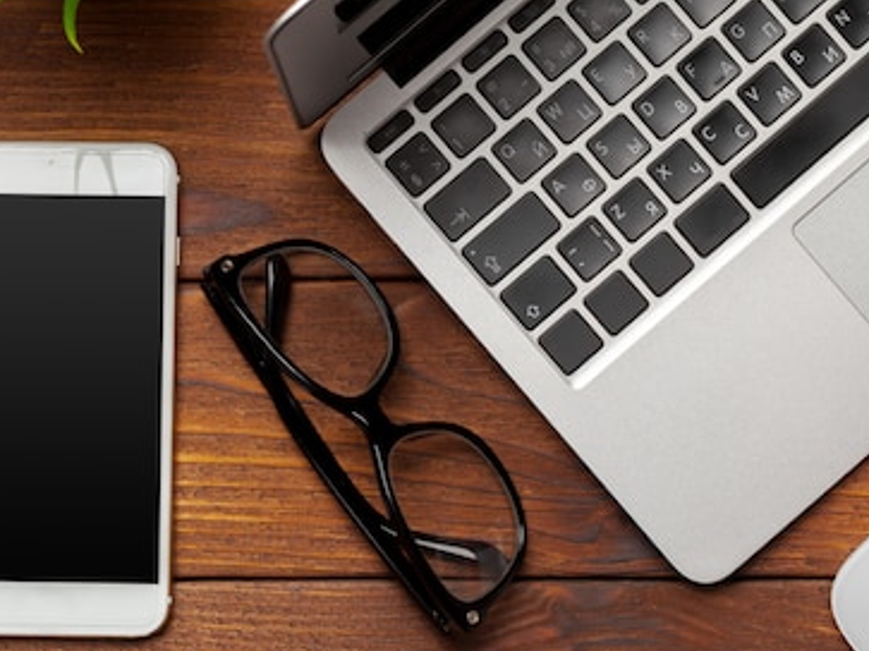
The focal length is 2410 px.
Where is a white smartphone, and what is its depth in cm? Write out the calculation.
Location: (51, 388)
Edges: (46, 633), (61, 144)
Span in pixels = √((61 − 46)² + (633 − 144)²) = 489 px
Real span ≈ 15.7 cm
Distance = focal length × real span ÷ span in pixels = 2410 × 15.7 ÷ 489 = 77.4 cm
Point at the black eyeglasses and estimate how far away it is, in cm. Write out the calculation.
Location: (408, 463)
Edges: (250, 252), (494, 597)
Span in pixels = √((494 − 250)² + (597 − 252)²) = 423 px
Real span ≈ 13.6 cm
Distance = focal length × real span ÷ span in pixels = 2410 × 13.6 ÷ 423 = 77.5 cm
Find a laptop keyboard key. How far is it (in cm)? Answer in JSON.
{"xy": [851, 99], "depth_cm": 75.8}
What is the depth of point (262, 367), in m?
0.768
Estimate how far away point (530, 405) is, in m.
0.773
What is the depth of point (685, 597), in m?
0.770
